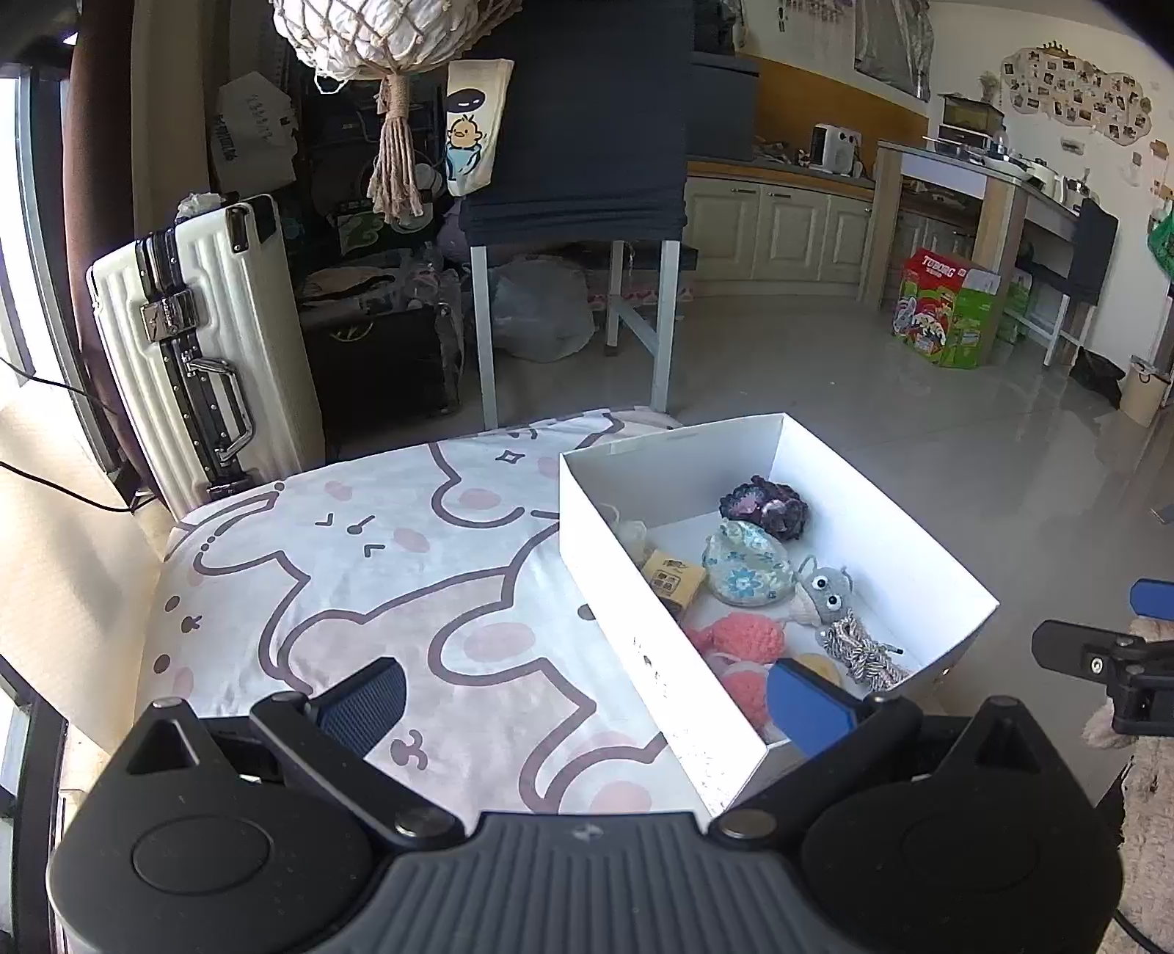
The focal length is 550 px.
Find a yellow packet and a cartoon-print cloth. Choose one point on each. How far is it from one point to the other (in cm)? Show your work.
Yellow packet: pixel (672, 577), depth ≈ 49.0 cm
Cartoon-print cloth: pixel (412, 573), depth ≈ 52.7 cm
Difference in the image plane ≈ 25.2 cm
Depth difference = 52.7 - 49.0 = 3.7 cm
Distance = √(difference in the image plane² + depth difference²) = √(25.2² + 3.7²) = 25.5 cm
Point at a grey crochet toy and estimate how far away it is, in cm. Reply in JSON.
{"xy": [823, 593], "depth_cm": 45.2}
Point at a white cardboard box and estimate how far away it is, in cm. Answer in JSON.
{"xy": [872, 505], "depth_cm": 46.7}
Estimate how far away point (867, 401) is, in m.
1.233
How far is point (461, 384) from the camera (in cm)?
120.0
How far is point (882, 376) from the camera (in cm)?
136.9
